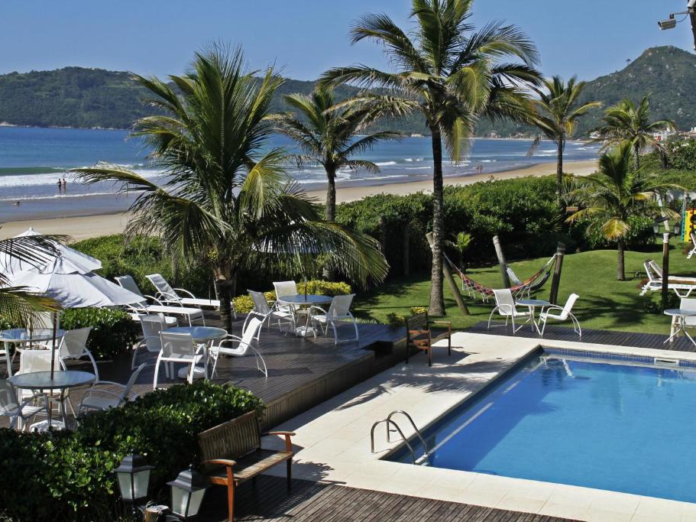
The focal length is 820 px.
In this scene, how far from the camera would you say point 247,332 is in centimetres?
1069

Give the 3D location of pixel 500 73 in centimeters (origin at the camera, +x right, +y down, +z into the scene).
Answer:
(293, -359, 1571)

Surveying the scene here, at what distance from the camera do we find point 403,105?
15.2 metres

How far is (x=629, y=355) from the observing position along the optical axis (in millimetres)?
13528

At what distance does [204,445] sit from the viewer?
23.1ft

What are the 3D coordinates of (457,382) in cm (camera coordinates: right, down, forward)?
(158, 175, 1185)

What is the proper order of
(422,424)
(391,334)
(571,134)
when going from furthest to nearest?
(571,134) > (391,334) > (422,424)

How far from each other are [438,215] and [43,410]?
31.6 feet

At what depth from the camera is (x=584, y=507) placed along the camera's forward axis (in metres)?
7.14

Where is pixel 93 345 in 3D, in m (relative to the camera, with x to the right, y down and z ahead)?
(-3.59, 1.19, 11.65)

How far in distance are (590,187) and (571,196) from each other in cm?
788

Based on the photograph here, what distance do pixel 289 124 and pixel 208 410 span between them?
11.7 metres

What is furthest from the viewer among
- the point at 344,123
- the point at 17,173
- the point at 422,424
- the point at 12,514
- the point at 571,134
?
the point at 17,173

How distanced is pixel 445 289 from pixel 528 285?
11.5 ft

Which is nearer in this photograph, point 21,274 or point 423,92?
point 21,274

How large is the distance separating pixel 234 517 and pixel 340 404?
152 inches

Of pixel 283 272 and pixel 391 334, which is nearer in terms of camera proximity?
pixel 391 334

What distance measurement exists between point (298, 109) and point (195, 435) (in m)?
13.1

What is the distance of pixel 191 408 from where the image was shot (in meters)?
7.37

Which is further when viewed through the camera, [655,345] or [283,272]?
[283,272]

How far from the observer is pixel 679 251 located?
24.8 meters

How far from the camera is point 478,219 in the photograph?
23.7m

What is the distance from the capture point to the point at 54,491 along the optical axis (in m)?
6.37
